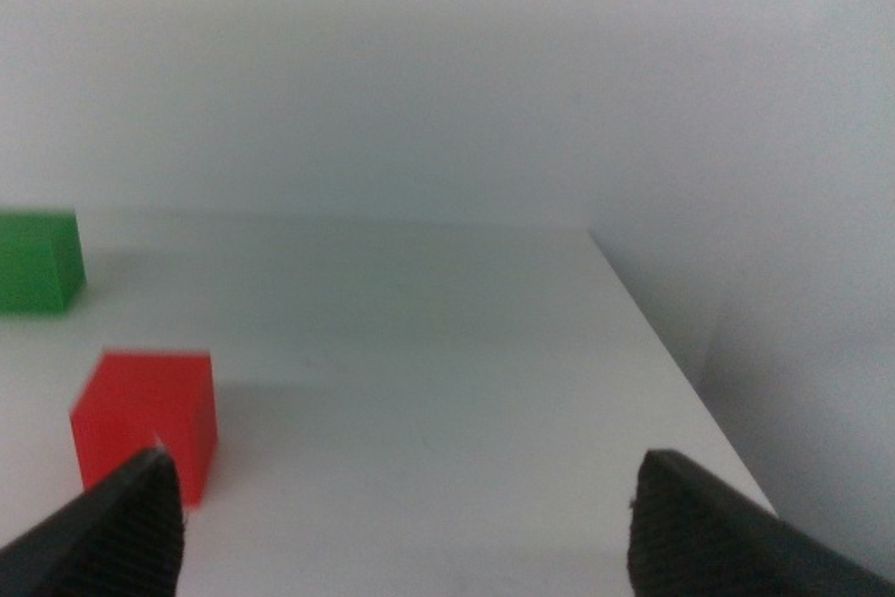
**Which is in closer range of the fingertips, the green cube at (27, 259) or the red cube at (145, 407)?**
Nearer: the red cube

